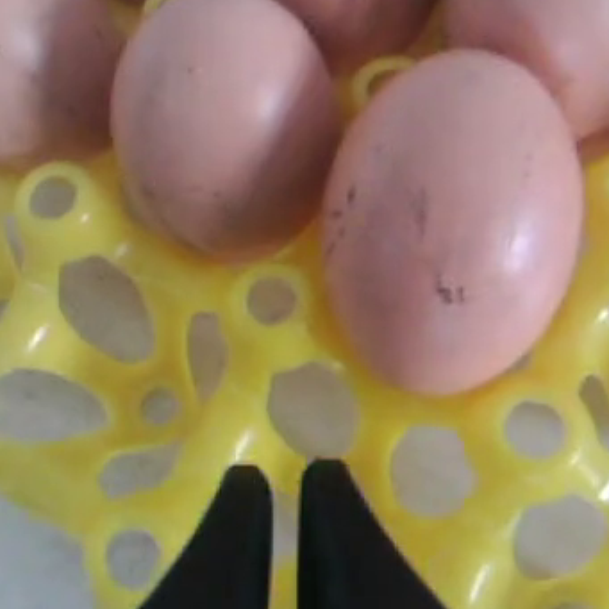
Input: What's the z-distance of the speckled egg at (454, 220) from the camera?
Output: About 13.3 cm from the camera.
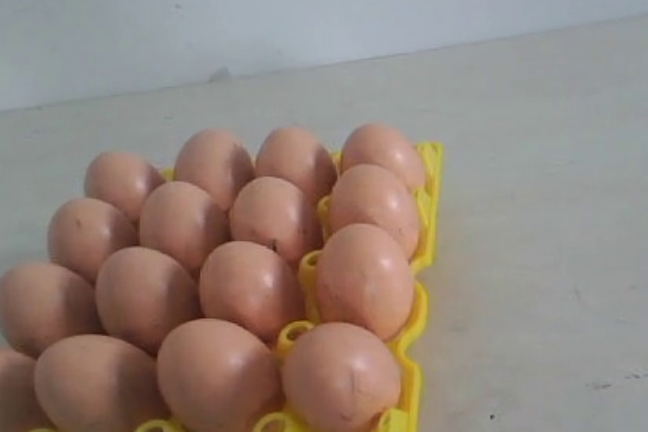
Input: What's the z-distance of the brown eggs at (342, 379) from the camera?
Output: About 28.2 cm from the camera.
